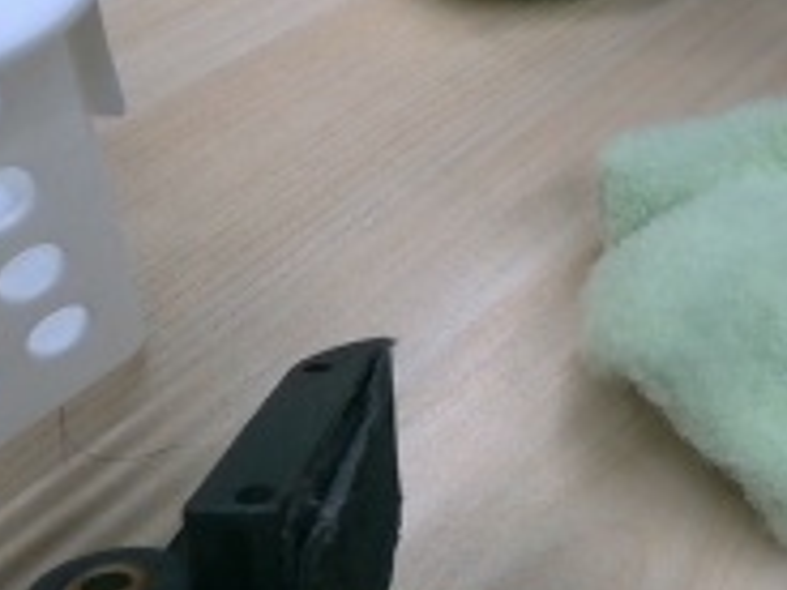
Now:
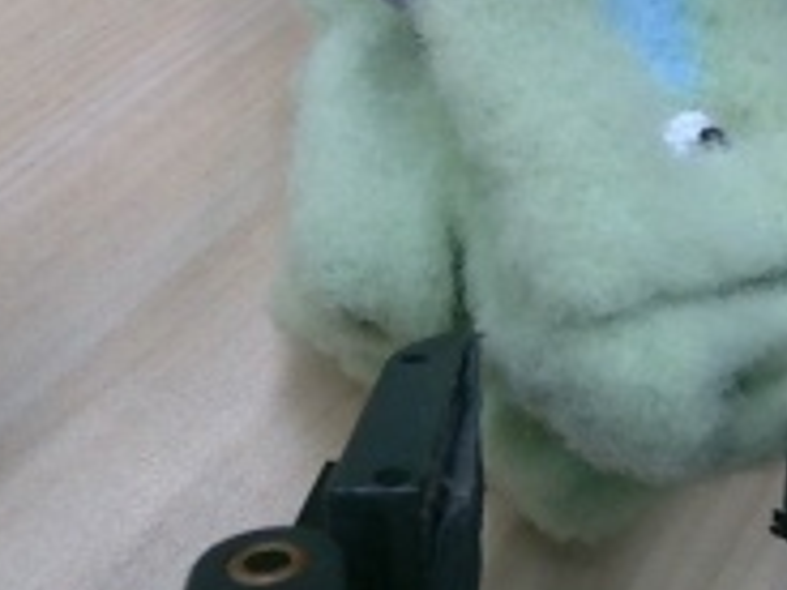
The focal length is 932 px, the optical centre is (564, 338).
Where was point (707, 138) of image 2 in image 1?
moved
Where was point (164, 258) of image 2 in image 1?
[471, 301]
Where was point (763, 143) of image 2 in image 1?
moved
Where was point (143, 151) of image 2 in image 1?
[451, 210]
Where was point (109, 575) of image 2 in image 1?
[441, 554]
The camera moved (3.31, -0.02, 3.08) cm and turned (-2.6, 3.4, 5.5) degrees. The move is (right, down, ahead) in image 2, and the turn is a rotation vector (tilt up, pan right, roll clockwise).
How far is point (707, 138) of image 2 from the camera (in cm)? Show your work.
In image 1: it moved, so can't triangulate
Depth by eye ~ 11.4 cm
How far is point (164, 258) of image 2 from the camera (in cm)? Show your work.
In image 1: (471, 301)
Lens distortion: small
Without the rotation = (471, 301) rotated by (2.6, -3.4, -5.5) degrees = (409, 270)
Disparity in x = 409 - 164 = 245 px
Pixels from centre = 409 - 564 = -155 px
Depth = (focal length * move right - pixels from centre * move ahead) / disparity = (932 * 3.31 - (-155) * 3.08) / 245 = (3084.92 - (-477.4)) / 245 = 3562.32 / 245 = 14.5 cm
